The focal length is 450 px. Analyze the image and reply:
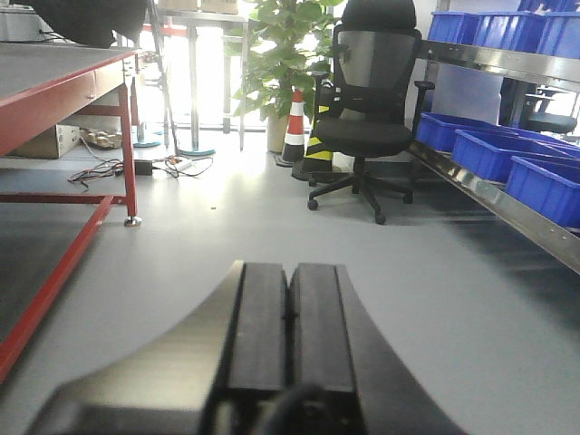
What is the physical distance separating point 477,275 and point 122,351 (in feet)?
4.579

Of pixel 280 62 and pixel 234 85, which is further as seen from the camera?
pixel 234 85

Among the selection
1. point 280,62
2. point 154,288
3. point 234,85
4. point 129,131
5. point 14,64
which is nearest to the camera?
point 14,64

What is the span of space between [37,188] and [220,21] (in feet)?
5.292

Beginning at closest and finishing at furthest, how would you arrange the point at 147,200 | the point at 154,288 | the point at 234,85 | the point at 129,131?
the point at 154,288 < the point at 129,131 < the point at 147,200 < the point at 234,85

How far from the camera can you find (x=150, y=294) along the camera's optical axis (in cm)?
161.8

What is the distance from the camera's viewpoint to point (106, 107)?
1.942m

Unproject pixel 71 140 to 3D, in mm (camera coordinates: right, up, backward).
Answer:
(-1450, 384, -3111)

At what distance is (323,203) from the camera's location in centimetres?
249.4

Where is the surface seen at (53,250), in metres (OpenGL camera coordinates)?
(-0.942, -0.227, -1.861)

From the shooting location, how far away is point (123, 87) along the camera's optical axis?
6.198 feet

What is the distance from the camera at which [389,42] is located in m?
2.464

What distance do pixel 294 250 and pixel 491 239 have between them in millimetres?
985

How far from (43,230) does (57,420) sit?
2.221 meters

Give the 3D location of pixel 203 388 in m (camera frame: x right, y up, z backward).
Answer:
(-0.012, -0.030, -0.070)

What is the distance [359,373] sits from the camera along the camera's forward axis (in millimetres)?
81

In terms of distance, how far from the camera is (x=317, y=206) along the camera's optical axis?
2410mm

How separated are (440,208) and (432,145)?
1.210ft

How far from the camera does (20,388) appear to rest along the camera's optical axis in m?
1.197

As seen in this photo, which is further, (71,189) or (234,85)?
(234,85)

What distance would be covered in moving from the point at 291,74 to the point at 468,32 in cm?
122.5

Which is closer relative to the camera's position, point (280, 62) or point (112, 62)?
point (112, 62)

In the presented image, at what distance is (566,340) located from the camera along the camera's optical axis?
4.970ft
